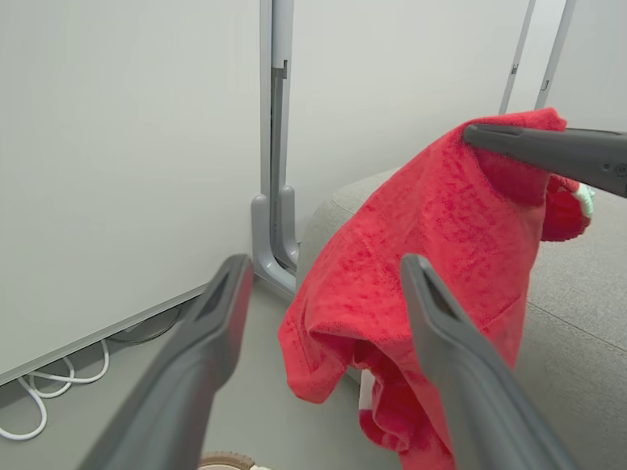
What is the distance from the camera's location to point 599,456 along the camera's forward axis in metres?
0.34

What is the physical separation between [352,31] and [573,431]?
31.33 inches

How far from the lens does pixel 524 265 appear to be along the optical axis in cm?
20.0

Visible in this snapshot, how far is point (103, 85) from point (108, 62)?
0.03 m

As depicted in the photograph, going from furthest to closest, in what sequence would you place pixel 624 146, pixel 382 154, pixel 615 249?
pixel 382 154 > pixel 615 249 > pixel 624 146

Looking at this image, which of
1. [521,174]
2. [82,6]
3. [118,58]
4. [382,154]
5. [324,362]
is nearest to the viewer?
[521,174]

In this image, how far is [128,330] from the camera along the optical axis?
0.79m

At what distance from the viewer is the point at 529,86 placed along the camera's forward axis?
141.9 cm

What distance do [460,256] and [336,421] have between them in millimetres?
532

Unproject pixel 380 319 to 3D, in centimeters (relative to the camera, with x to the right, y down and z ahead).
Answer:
(3.3, 4.2, 19.6)

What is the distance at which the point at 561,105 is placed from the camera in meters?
1.35

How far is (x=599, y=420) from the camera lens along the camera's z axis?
339mm

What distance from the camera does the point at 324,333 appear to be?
9.10 inches

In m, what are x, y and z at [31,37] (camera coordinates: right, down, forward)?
(-0.336, -0.236, 0.477)

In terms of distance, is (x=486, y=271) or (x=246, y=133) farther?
(x=246, y=133)

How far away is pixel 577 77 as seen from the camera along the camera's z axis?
1.28 meters

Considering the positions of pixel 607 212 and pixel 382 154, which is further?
pixel 382 154

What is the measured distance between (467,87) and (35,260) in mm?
1216

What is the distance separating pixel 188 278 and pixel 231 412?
268 millimetres

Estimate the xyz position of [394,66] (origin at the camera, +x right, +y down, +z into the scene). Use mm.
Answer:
(200, -416, 963)

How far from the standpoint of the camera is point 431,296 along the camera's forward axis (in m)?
0.08

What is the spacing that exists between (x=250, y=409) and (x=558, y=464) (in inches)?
26.47

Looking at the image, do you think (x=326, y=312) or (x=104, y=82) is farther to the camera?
(x=104, y=82)
